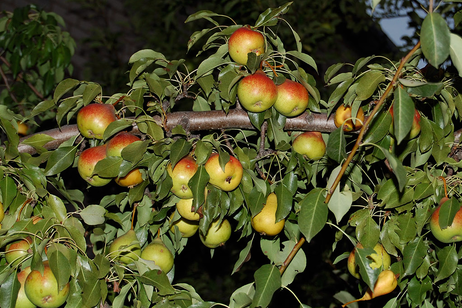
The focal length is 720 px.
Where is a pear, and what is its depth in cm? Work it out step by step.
Location: (268, 218)
Edge pixels: (266, 235), (271, 193)
Span in pixels = sqrt((271 - 266)^2 + (235 - 193)^2) = 42 px
Real span ≈ 6.6 cm
Distance from the camera = focal length * real span / span in pixels = 720 * 6.6 / 42 = 113.1 cm
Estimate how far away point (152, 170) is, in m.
1.09
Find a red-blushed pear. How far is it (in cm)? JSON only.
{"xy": [453, 227], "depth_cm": 108.9}
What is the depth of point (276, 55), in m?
1.17
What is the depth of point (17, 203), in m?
1.18
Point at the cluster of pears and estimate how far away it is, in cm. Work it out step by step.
Location: (261, 83)
Edge pixels: (231, 35), (291, 116)
Span in pixels = sqrt((291 - 231)^2 + (116 - 35)^2) = 101 px
Real span ≈ 16.0 cm
Distance from the camera = focal length * real span / span in pixels = 720 * 16.0 / 101 = 114.1 cm
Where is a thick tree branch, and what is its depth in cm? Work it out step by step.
Location: (198, 124)
Edge pixels: (21, 139), (332, 116)
Span in pixels = sqrt((332 - 21)^2 + (139 - 116)^2) = 312 px
Real span ≈ 51.7 cm
Distance from the camera = focal length * real span / span in pixels = 720 * 51.7 / 312 = 119.3 cm
